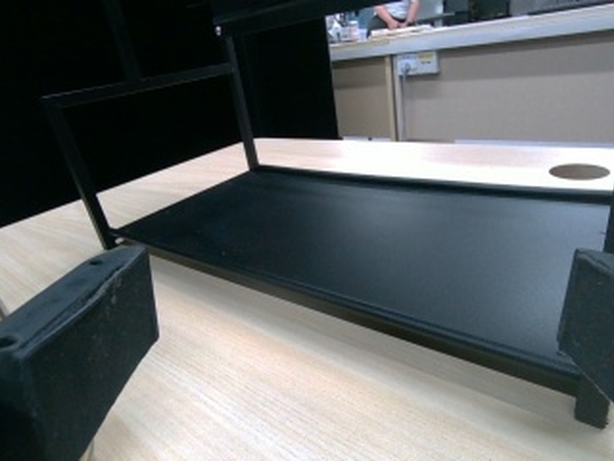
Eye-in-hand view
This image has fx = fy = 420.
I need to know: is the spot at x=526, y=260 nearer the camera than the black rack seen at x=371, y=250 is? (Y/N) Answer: Y
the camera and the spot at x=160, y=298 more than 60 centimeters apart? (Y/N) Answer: N
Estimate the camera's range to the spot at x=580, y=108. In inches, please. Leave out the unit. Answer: 56.3
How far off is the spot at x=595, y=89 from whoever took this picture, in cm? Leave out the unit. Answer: 138.0
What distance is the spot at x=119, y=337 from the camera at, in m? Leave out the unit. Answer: 0.082
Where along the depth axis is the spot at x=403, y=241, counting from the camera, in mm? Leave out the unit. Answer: 310
